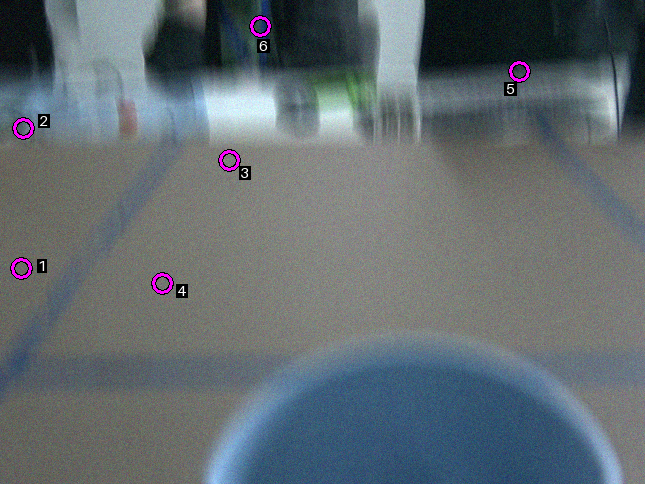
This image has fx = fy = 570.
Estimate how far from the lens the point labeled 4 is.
approx. 37.5 centimetres
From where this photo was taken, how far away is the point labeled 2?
approx. 90.3 centimetres
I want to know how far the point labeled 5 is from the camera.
approx. 72.8 centimetres
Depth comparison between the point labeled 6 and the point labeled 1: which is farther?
the point labeled 6
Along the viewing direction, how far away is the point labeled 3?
approx. 57.3 centimetres
